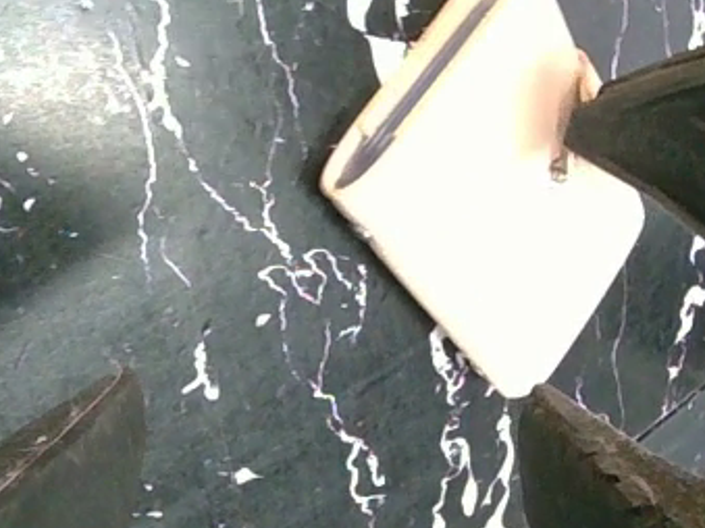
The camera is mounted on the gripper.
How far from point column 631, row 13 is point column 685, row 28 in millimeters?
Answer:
33 millimeters.
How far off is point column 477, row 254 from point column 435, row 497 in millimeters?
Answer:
90 millimeters.
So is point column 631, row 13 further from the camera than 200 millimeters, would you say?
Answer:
Yep.
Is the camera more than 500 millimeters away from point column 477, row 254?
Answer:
Nope.
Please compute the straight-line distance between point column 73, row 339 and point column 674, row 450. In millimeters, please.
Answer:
295 millimeters.
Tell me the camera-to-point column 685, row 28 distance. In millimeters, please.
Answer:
294 millimeters.
